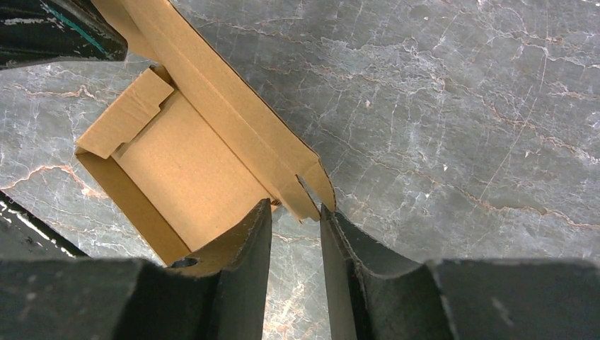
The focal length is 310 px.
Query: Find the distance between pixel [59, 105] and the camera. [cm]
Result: 24.7 cm.
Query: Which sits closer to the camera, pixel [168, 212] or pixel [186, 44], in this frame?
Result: Pixel [186, 44].
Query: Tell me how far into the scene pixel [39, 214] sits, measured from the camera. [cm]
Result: 25.1 cm.
